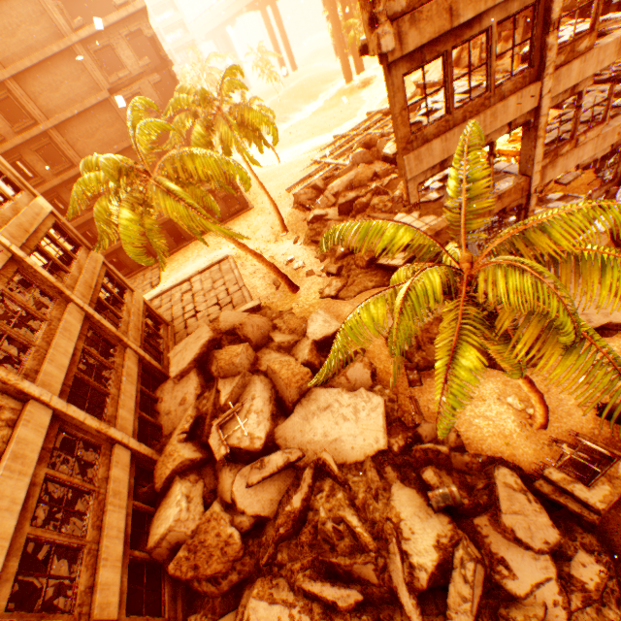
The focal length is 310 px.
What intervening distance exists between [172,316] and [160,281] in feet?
25.4

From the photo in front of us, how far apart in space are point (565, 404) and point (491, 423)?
2.20m

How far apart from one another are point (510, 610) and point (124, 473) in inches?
437

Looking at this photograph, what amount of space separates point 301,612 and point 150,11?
243ft

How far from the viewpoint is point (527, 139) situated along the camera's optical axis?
10.6 metres

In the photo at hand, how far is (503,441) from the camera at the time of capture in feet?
32.3

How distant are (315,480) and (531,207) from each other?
1280cm

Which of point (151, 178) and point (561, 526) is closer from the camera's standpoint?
point (561, 526)

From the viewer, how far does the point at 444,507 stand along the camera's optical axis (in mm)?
8938

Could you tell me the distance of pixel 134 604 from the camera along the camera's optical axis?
9648mm

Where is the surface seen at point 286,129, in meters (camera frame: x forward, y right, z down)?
(58.22, -4.46, -33.93)

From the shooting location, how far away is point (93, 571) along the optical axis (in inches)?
297

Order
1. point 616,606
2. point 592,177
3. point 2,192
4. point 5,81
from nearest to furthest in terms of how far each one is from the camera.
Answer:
point 616,606, point 2,192, point 592,177, point 5,81

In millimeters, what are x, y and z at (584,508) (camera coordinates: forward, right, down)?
(7484, 6607, 4783)

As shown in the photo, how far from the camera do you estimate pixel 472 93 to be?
10.9m

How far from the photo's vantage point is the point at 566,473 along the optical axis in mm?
8156

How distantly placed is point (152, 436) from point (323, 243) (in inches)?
441

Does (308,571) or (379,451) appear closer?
(308,571)

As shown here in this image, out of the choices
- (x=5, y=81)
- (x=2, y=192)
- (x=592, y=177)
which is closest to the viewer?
(x=2, y=192)

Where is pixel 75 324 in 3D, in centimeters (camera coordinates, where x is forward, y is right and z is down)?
(1156, -876, 52)

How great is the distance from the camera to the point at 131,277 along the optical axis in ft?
98.6

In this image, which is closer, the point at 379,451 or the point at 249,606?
the point at 249,606

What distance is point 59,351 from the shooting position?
10148mm
